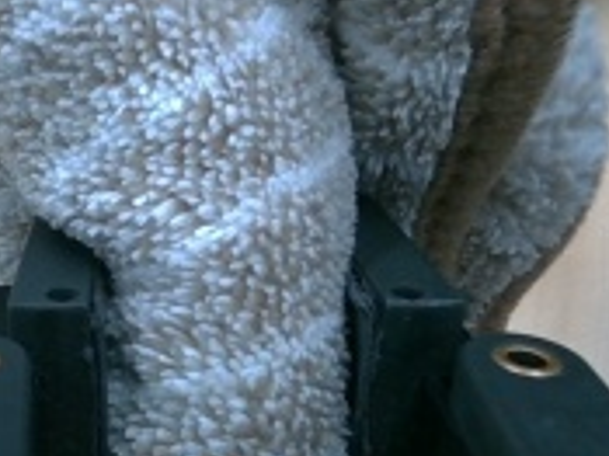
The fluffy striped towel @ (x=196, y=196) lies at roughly 8.0 cm from the camera.
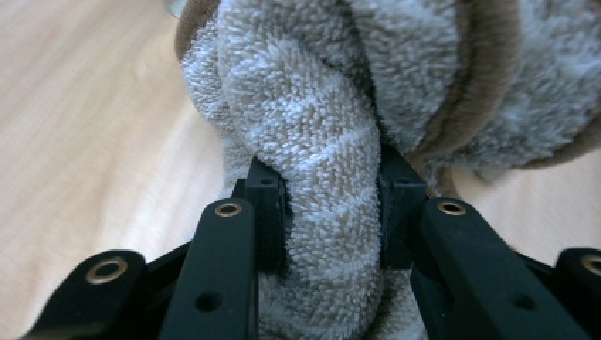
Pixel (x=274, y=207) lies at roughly 8.0 cm from the camera.
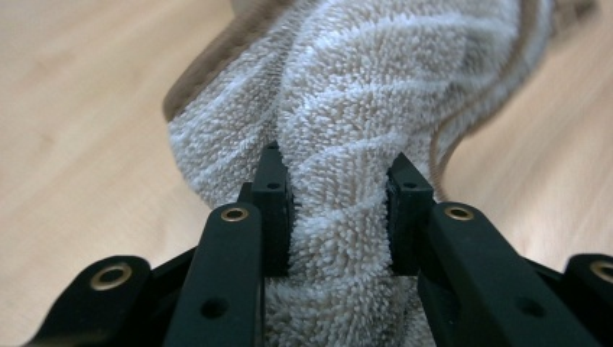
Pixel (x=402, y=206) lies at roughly 8.1 cm from the camera.
